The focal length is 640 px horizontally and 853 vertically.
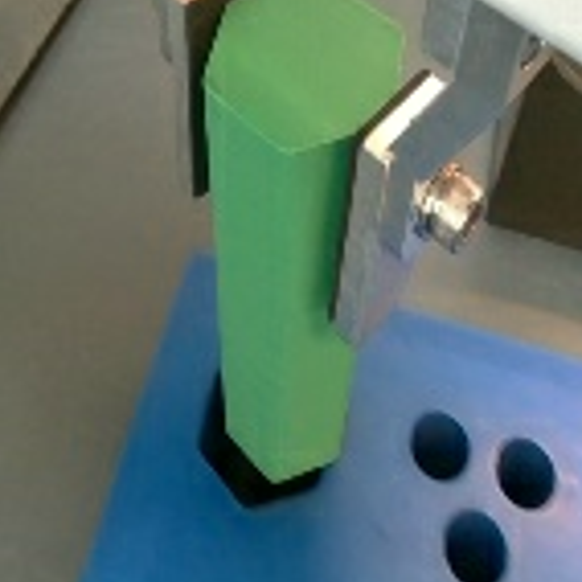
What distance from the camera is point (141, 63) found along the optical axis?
1.195ft

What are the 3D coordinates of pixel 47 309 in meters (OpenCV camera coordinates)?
(-0.110, 0.006, 0.282)

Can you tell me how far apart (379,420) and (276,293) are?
0.255 feet

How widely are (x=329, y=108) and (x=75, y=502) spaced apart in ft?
0.560

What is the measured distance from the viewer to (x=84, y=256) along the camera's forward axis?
11.72 inches

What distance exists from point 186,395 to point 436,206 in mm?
113

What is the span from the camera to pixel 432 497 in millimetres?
195

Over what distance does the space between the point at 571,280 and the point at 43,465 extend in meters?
0.240

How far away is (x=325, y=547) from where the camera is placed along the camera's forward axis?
186 millimetres

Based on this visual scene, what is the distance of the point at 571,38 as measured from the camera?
75 millimetres

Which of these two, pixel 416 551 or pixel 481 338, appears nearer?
pixel 416 551

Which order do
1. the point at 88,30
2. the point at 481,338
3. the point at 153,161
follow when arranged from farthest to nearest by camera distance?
the point at 88,30 → the point at 153,161 → the point at 481,338

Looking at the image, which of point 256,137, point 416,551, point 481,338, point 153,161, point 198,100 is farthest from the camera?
point 153,161

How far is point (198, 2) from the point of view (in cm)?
13.4

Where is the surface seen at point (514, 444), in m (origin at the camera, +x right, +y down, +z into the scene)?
(0.071, 0.037, 0.207)

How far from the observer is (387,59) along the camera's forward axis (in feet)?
0.434

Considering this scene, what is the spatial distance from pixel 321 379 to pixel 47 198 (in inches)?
7.93

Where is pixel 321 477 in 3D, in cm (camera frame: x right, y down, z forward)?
(0.9, 4.4, 19.8)

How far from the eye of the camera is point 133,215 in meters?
0.311

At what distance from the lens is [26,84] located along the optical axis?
0.354m

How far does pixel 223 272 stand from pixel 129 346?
0.132 metres

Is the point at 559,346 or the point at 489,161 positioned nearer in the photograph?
the point at 559,346

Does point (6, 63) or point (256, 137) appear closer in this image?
point (256, 137)
